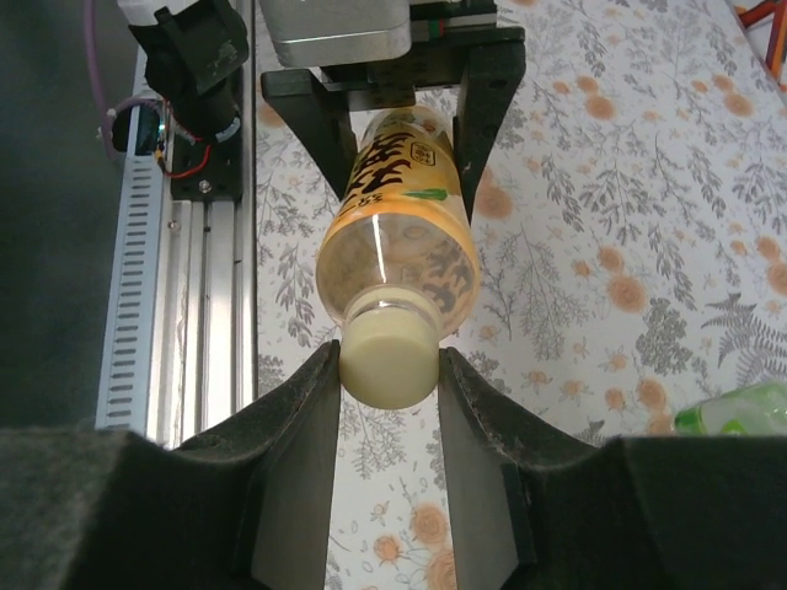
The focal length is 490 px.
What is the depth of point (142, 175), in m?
0.502
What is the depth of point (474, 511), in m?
0.086
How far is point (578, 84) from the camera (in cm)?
63.0
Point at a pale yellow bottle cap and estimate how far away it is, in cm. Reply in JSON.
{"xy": [389, 357], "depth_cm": 13.6}
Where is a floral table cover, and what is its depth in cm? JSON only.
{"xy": [630, 218], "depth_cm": 55.0}
